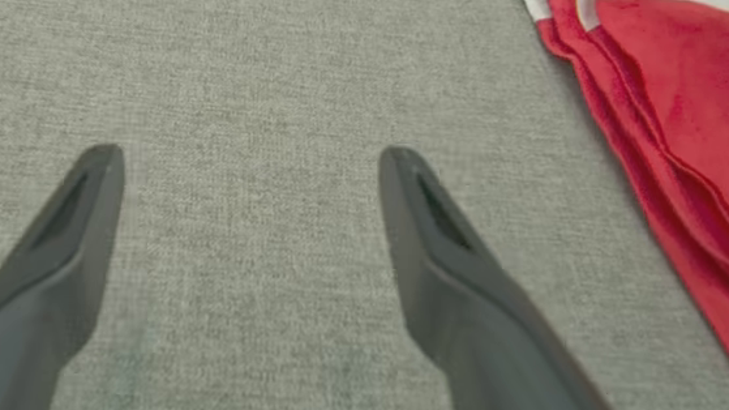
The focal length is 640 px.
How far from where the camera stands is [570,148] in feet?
0.672

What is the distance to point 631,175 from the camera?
20.2 centimetres

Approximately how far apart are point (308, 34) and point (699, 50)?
0.124 metres

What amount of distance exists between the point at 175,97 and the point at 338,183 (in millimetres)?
52

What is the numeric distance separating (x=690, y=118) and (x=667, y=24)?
0.035m

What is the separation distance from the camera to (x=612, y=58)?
0.219 metres

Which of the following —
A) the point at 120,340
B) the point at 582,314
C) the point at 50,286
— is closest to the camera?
the point at 50,286

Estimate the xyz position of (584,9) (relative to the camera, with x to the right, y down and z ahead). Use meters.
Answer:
(0.075, -0.068, 0.231)

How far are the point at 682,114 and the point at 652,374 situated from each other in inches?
3.29

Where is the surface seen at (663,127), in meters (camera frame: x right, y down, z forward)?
(0.086, -0.024, 0.205)

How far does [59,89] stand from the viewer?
6.35 inches

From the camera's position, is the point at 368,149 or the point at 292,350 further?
the point at 368,149

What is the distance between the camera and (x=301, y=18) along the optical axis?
20.6cm

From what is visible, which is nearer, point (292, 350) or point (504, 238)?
point (292, 350)

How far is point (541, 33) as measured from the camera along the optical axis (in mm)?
233

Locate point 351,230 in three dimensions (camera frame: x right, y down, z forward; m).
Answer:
(-0.004, 0.006, 0.165)

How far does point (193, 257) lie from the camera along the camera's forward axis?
0.147m

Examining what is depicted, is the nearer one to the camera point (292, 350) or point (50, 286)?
point (50, 286)

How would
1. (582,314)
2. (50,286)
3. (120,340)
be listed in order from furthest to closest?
1. (582,314)
2. (120,340)
3. (50,286)

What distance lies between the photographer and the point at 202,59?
183mm

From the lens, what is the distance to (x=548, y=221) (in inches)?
7.32

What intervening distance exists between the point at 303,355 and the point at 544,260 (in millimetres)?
71

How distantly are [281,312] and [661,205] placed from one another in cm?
11.4
